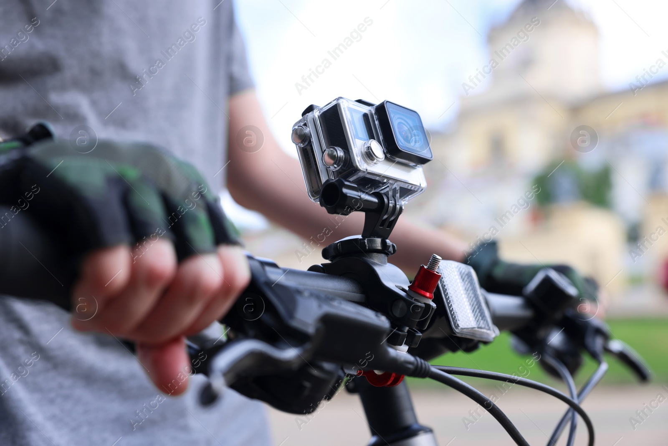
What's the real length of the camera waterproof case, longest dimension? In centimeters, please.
7.7 cm

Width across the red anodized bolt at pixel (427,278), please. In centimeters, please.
1.3 cm

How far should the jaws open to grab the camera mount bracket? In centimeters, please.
4.4 cm

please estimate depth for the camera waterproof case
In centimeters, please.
39.3 cm

